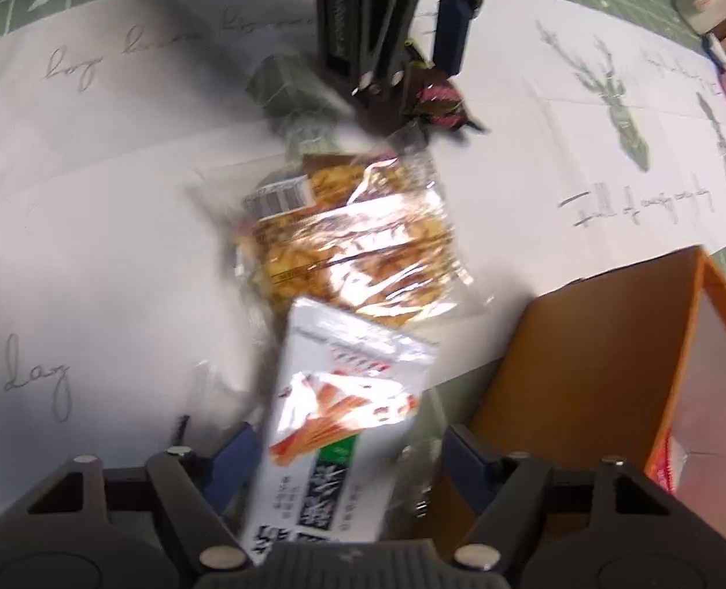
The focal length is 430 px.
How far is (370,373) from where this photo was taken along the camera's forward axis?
0.553ft

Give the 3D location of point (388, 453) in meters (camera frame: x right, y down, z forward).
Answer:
(0.010, 0.064, 0.167)

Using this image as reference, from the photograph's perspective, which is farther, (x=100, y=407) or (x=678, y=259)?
(x=100, y=407)

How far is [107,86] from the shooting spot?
0.186m

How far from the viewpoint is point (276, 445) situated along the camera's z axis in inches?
5.98

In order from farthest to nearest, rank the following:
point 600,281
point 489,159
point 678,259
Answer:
1. point 489,159
2. point 600,281
3. point 678,259

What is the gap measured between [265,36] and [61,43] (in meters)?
0.129

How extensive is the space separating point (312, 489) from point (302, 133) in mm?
169

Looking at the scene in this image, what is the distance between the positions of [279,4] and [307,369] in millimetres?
227

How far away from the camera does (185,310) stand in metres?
0.179

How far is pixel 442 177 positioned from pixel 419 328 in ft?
0.284

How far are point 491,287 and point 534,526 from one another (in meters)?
0.170

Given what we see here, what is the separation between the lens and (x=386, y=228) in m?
0.188

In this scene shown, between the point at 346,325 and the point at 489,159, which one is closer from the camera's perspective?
the point at 346,325

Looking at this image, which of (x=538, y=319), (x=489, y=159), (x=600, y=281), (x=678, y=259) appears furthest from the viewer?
(x=489, y=159)

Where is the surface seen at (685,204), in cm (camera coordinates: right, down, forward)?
(30.3, -9.2, 32.0)

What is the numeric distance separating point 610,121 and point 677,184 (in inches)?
3.90

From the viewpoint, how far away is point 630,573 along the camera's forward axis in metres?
0.044

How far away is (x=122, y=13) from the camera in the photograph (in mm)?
196

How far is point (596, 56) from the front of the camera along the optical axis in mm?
324

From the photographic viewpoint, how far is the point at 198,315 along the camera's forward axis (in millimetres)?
181

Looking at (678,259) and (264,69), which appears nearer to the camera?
(678,259)

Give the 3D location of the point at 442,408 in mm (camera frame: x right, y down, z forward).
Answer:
(39, 56, 206)
